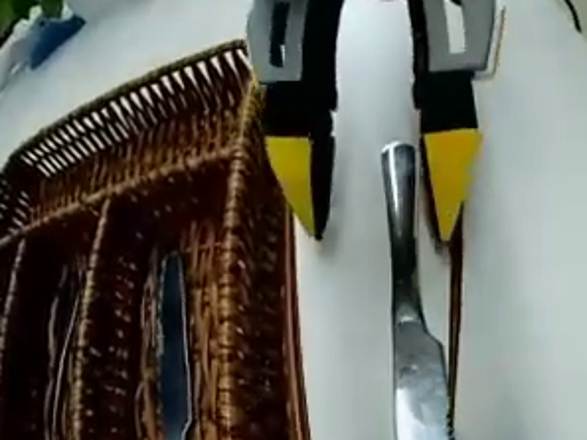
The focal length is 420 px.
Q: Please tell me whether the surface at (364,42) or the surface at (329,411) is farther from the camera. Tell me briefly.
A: The farther one is the surface at (364,42).
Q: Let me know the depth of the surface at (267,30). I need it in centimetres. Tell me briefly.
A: Its depth is about 15.1 centimetres.
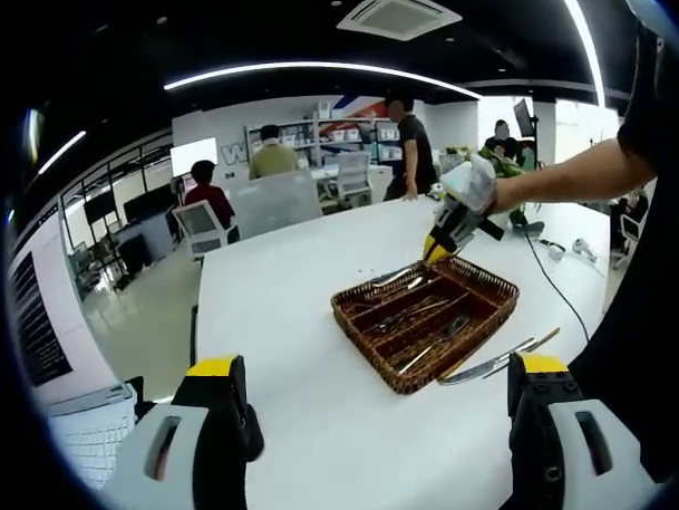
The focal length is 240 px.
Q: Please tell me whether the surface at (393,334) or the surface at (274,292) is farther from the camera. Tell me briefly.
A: The farther one is the surface at (274,292).
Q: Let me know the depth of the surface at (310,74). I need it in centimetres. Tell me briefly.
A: Its depth is about 365.4 centimetres.
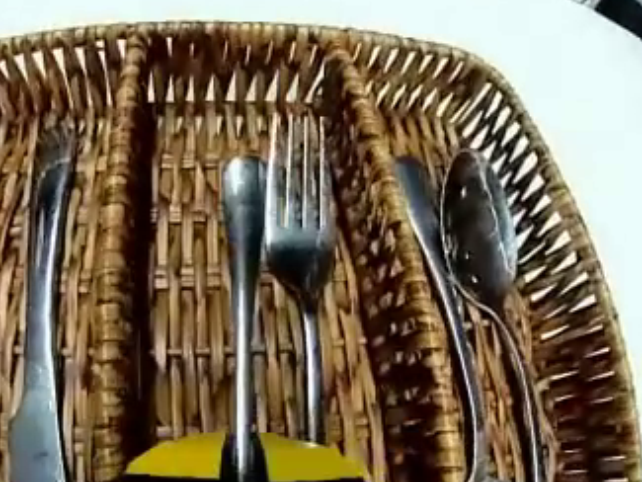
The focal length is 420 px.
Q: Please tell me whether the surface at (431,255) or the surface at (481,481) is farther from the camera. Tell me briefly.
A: The farther one is the surface at (431,255).
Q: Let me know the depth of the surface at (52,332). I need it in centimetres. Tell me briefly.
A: Its depth is about 11.9 centimetres.
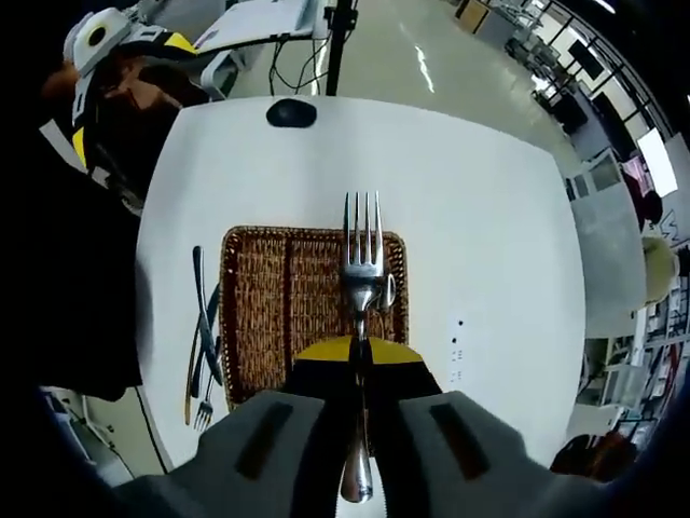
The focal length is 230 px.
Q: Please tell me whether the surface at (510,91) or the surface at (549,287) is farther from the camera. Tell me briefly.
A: The farther one is the surface at (510,91).
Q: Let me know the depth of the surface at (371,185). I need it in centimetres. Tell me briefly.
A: Its depth is about 39.3 centimetres.
